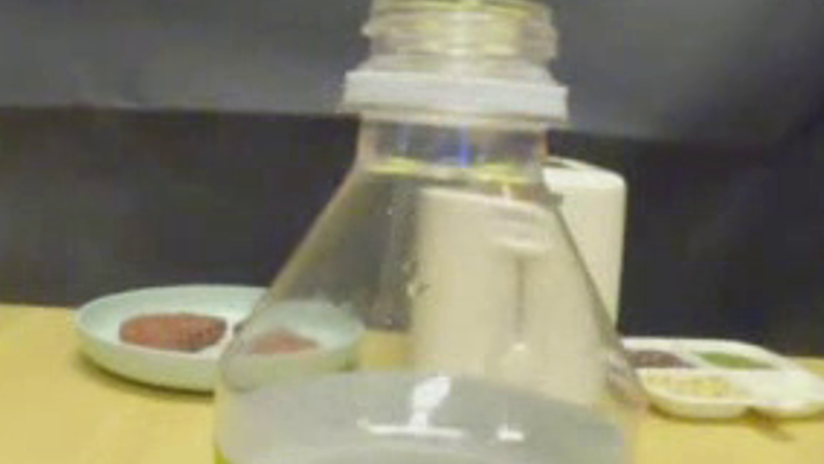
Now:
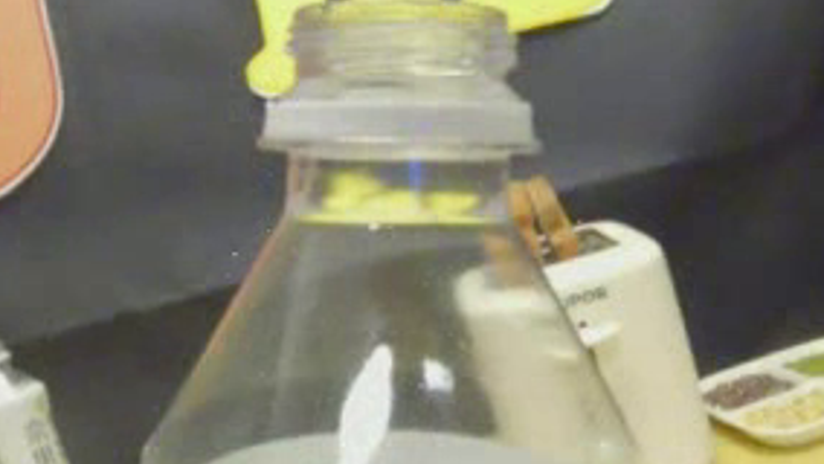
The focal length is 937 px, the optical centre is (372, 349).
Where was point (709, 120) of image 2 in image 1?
[692, 113]
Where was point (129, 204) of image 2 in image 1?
[122, 7]
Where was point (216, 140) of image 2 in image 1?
out of view
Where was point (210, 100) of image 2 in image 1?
out of view
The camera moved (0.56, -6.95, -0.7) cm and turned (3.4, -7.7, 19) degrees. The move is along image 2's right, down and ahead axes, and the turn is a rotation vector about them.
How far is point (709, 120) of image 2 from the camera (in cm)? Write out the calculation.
In image 1: (692, 113)
Lens distortion: too large to triangulate
Estimated depth ≈ 78.8 cm
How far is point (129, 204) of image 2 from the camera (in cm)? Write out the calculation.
In image 1: (122, 7)
Lens distortion: too large to triangulate
Estimated depth ≈ 83.8 cm
